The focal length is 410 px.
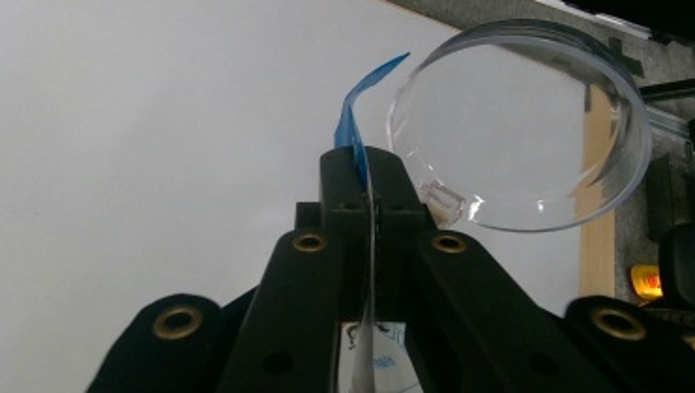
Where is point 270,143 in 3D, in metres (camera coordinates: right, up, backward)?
(-0.054, 0.037, -0.282)

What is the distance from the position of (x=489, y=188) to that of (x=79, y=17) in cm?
30.7

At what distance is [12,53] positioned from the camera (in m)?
0.262

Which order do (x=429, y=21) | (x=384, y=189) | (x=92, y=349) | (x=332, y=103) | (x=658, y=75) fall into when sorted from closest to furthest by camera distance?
(x=384, y=189), (x=92, y=349), (x=332, y=103), (x=429, y=21), (x=658, y=75)

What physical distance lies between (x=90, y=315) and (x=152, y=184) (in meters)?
0.083

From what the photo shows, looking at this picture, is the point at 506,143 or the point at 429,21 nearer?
the point at 506,143

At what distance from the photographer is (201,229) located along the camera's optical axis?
0.250 meters

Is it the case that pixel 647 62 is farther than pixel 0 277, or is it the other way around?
pixel 647 62

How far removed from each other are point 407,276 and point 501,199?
0.294ft

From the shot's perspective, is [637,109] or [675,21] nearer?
[637,109]

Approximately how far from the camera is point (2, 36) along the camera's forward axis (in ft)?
0.870

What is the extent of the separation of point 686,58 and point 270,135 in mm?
1784

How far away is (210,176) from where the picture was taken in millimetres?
263

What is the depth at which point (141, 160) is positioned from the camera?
25.6 cm

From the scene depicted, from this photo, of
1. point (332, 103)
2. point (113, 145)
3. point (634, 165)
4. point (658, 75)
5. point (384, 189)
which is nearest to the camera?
point (384, 189)

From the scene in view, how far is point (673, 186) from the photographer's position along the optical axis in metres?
1.261

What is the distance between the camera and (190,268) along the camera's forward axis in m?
0.240

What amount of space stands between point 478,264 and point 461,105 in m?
0.085

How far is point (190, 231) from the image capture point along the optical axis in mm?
248

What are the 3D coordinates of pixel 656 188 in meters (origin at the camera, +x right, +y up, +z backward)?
(0.920, 0.026, -1.244)

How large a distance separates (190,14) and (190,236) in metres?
0.179

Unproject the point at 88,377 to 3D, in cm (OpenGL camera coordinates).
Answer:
(-13.6, -9.5, -20.8)

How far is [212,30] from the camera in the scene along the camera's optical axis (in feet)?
1.001
